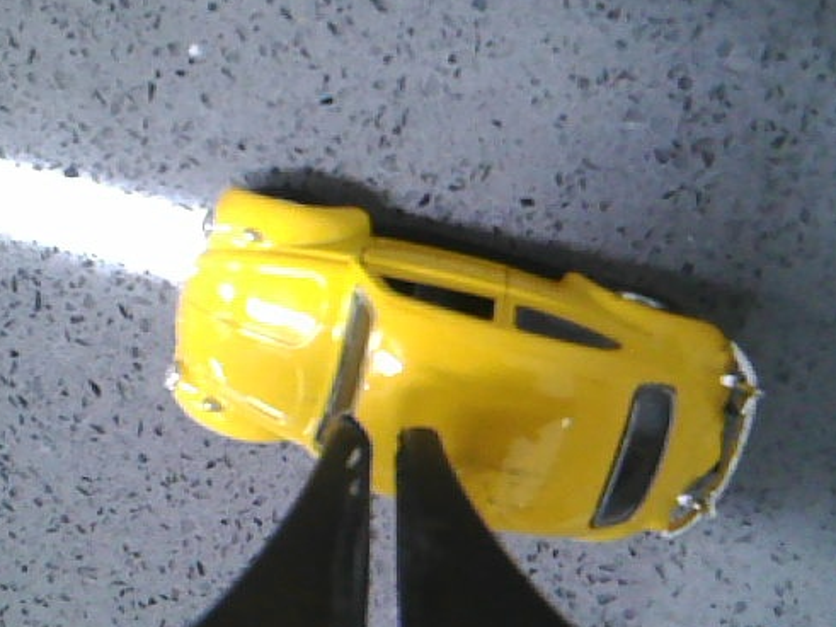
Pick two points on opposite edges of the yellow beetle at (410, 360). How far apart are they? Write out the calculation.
True size ≈ 10.5 cm
Edges: (183, 289), (735, 463)
Apparent size = sqrt((735 - 183)^2 + (463 - 289)^2) = 579 px
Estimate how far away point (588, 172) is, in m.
0.16
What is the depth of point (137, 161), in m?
0.17
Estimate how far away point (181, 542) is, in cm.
18.4
